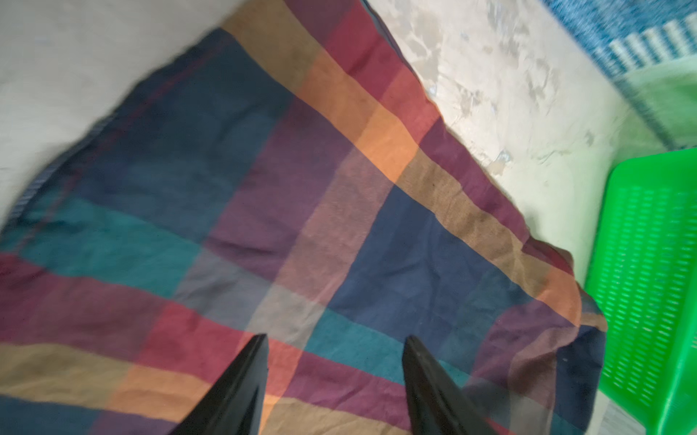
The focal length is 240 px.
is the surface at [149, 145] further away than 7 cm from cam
yes

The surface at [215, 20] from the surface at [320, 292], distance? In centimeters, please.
17.9

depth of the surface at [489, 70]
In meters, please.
0.227

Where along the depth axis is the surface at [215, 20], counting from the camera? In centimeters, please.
14.1

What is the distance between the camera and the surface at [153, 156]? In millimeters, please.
136

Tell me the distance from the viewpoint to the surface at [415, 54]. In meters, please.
0.195

